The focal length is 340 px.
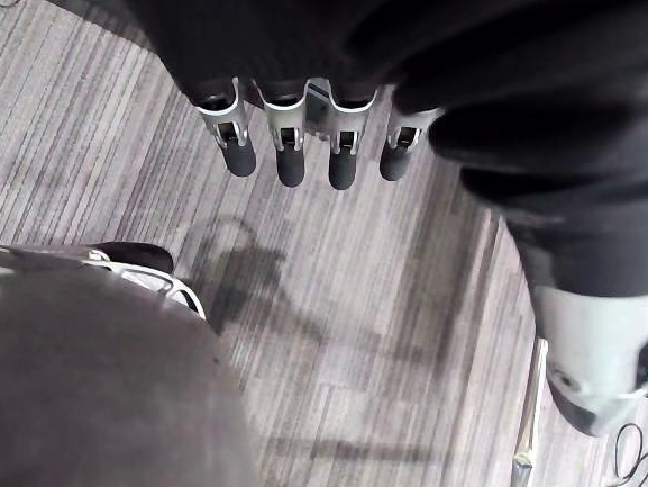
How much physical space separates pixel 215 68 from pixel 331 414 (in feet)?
2.192

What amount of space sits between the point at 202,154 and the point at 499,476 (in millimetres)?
957

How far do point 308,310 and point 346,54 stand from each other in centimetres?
58.2

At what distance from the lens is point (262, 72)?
83mm

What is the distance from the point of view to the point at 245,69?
3.25 inches

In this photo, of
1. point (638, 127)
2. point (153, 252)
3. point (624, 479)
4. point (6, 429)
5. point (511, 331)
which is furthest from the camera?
point (624, 479)

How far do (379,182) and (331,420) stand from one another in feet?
1.558

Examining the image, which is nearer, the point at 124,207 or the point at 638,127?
the point at 638,127

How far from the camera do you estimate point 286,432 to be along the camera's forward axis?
0.605m

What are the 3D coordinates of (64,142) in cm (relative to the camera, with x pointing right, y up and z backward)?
(-36.9, 14.3, -50.4)

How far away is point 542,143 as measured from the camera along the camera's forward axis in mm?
61

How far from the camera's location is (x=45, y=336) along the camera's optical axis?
0.114m

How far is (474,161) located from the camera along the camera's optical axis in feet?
0.246

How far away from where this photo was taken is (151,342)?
13.7 cm

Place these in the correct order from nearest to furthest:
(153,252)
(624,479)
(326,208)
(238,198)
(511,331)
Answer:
1. (153,252)
2. (238,198)
3. (326,208)
4. (511,331)
5. (624,479)

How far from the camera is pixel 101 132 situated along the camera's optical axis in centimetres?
52.2

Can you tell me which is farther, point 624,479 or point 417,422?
point 624,479

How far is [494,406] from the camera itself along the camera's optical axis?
2.565 feet

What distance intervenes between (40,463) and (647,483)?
1.590 meters

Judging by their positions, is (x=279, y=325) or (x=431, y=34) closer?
(x=431, y=34)

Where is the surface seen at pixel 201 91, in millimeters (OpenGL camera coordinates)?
(-35, 43, -102)

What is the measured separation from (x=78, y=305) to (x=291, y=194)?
0.505m

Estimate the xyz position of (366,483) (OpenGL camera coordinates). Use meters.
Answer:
(0.086, -0.480, -0.656)
